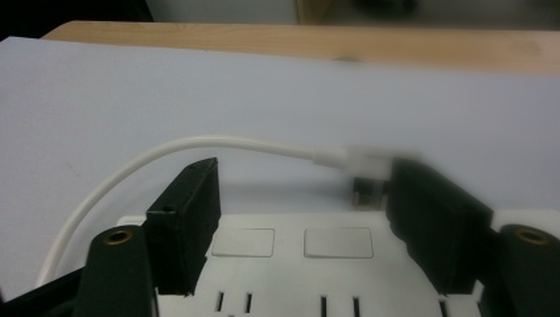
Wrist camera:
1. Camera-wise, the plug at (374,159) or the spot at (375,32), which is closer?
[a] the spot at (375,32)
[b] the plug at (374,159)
[b] the plug at (374,159)
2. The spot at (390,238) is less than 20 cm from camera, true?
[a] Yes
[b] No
[a] Yes
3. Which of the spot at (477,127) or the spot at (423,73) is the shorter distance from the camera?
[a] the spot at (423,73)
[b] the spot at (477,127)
[b] the spot at (477,127)
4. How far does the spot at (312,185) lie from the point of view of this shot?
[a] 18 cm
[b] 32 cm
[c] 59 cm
[a] 18 cm
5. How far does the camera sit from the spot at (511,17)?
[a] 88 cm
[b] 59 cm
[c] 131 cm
[c] 131 cm
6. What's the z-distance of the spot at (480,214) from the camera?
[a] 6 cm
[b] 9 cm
[a] 6 cm
